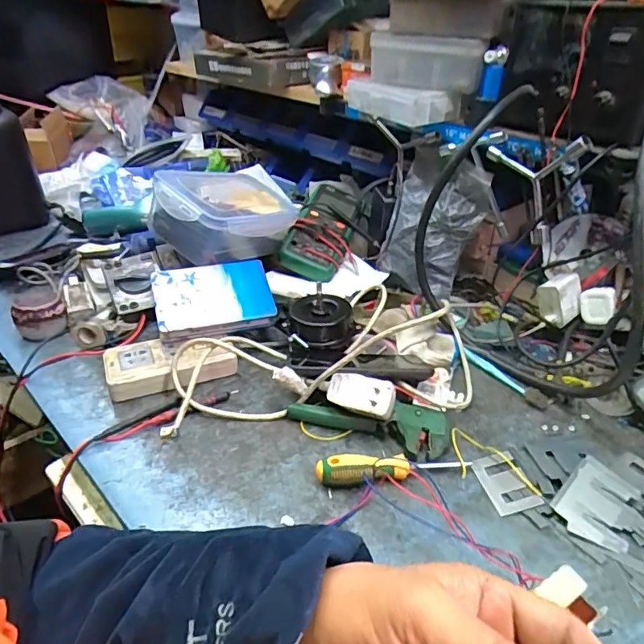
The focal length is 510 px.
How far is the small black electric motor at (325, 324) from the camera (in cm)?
65.9
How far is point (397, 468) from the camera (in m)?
0.48
